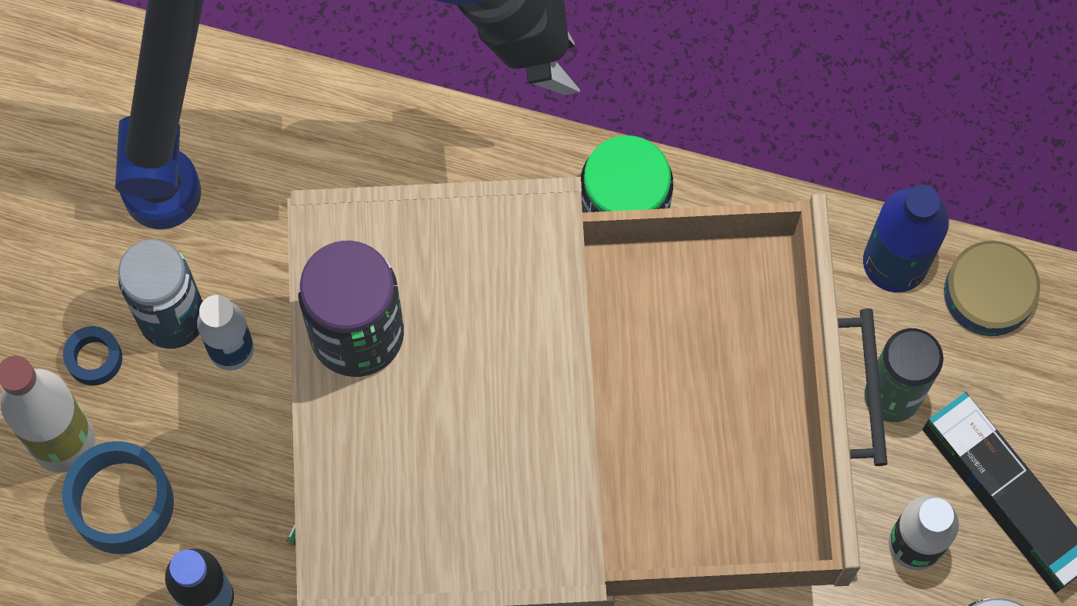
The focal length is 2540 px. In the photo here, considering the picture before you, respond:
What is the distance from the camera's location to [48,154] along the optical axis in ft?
7.923

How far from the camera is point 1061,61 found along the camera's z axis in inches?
130.50

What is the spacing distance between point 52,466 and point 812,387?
701 millimetres

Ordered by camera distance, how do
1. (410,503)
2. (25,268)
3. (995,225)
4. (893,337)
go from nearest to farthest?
(410,503)
(893,337)
(25,268)
(995,225)

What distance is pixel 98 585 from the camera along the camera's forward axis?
2292 mm

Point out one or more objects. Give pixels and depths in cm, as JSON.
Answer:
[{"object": "box", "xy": [1007, 489], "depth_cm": 228.3}]

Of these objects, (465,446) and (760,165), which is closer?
(465,446)

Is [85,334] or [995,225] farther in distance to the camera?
[995,225]

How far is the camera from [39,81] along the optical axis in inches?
95.94

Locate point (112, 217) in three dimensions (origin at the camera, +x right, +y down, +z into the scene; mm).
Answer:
(-402, -81, 2397)

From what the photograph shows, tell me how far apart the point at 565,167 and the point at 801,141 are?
924 millimetres

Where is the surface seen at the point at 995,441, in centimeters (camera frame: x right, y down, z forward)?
(41.4, 12.6, 229.6)

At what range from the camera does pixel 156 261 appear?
7.319 ft

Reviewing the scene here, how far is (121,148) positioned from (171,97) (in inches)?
7.50

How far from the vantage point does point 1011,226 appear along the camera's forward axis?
324.6 centimetres

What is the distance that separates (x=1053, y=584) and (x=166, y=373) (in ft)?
2.732

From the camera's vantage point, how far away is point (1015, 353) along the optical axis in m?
2.362

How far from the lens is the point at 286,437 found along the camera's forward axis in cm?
233.4
